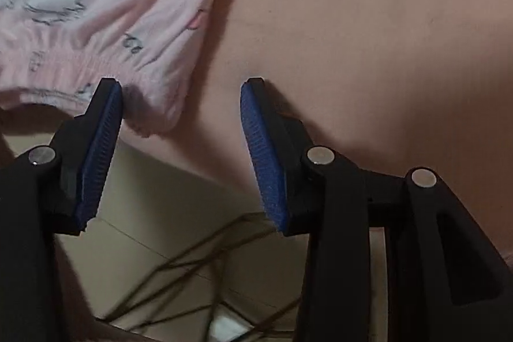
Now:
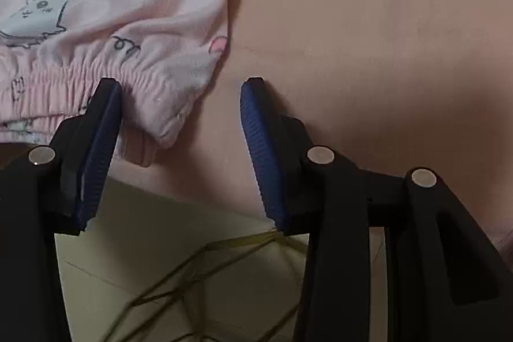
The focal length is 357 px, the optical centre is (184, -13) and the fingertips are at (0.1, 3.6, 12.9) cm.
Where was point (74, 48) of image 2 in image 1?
[81, 33]
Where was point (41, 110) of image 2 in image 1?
[51, 85]
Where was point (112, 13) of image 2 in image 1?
out of view
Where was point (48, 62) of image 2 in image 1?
[64, 42]
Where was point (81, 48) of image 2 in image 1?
[92, 36]
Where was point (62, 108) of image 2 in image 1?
[67, 88]
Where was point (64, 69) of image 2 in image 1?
[76, 52]
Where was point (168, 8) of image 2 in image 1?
out of view
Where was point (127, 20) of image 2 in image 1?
[135, 0]
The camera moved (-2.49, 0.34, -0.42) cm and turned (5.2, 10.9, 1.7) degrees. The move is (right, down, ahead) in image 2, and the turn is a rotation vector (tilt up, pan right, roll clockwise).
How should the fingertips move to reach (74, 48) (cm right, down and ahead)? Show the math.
Same point in image 1: (81, 33)
Lens distortion: small
Corrected for the turn = (81, 33) rotated by (-5.2, -10.9, -1.7) degrees = (2, 76)
Shift in x = 2 - 74 = -72 px
Pixels from centre = 2 - 184 = -182 px
Depth = (focal length × move right - pixels from centre × move ahead) / shift = (357 × (-2.49) - (-182) × (-0.42)) / (-72) = (-888.93 - 76.44) / (-72) = -965.37 / (-72) = 13.4 cm
Right of the camera ≈ -4.3 cm
Down from the camera ≈ 2.4 cm
Offset = (right, down, depth) - fingertips = (-4.3, 2.4, 13.4) - (0.1, 3.6, 12.9) = (-4.4, -1.2, 0.5) cm
Is that point where the fingertips would close? maybe
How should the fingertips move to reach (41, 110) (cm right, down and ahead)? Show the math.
Same point in image 1: (51, 85)
Lens distortion: significant, but it mostly cancels in the depth
Corrected for the turn = (51, 85) rotated by (-5.2, -10.9, -1.7) degrees = (-35, 138)
Shift in x = -35 - 41 = -76 px
Pixels from centre = -35 - 184 = -219 px
Depth = (focal length × move right - pixels from centre × move ahead) / shift = (357 × (-2.49) - (-219) × (-0.42)) / (-76) = (-888.93 - 91.98) / (-76) = -980.91 / (-76) = 12.9 cm
Right of the camera ≈ -5.7 cm
Down from the camera ≈ 4.9 cm
Offset = (right, down, depth) - fingertips = (-5.7, 4.9, 12.9) - (0.1, 3.6, 12.9) = (-5.8, 1.3, 0.0) cm
Is that point where the fingertips would close? no
